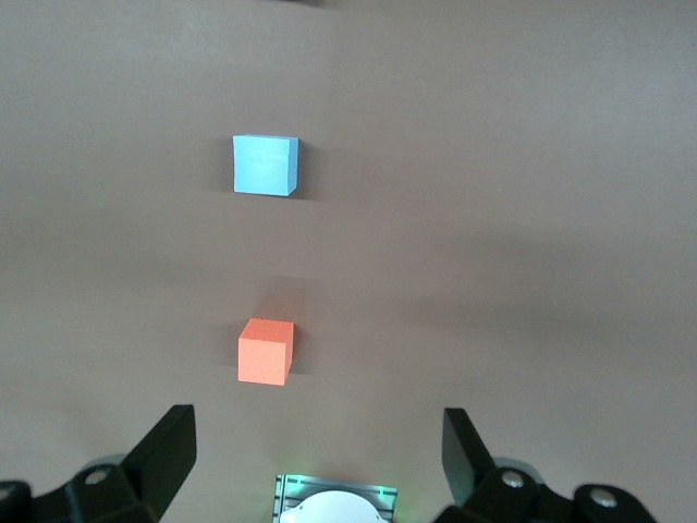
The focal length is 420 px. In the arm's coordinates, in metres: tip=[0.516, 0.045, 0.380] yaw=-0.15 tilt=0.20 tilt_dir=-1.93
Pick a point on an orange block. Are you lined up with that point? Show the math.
Orange block: pixel (265, 348)
Spot straight below the gripper: (351, 217)
Offset right in the picture ≈ -0.109 m
Offset up in the picture ≈ -0.154 m
Picture right, in the arm's axes = (cos(yaw), sin(yaw)) = (cos(-0.15), sin(-0.15)) = (0.989, -0.149)
Picture up, in the arm's axes = (-sin(yaw), cos(yaw)) = (0.149, 0.989)
Move = offset right * picture right + offset up * picture up = -0.109 * (0.989, -0.149) + (-0.154) * (0.149, 0.989) = (-0.131, -0.136) m
Target = tip + move = (0.516, 0.045) + (-0.131, -0.136) = (0.385, -0.091) m
Length of the move = sqrt((-0.131)^2 + (-0.136)^2) = 0.189 m
Lined up (within 0.02 m)? 0.189 >= 0.02, so no
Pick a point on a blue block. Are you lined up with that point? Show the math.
Blue block: pixel (265, 158)
Spot straight below the gripper: (351, 217)
Offset right in the picture ≈ -0.091 m
Offset up in the picture ≈ 0.077 m
Picture right, in the arm's axes = (cos(yaw), sin(yaw)) = (cos(-0.15), sin(-0.15)) = (0.989, -0.149)
Picture up, in the arm's axes = (-sin(yaw), cos(yaw)) = (0.149, 0.989)
Move = offset right * picture right + offset up * picture up = -0.091 * (0.989, -0.149) + 0.077 * (0.149, 0.989) = (-0.079, 0.090) m
Target = tip + move = (0.516, 0.045) + (-0.079, 0.090) = (0.437, 0.135) m
Length of the move = sqrt((-0.079)^2 + 0.090^2) = 0.120 m
Lined up (within 0.02 m)? 0.120 >= 0.02, so no
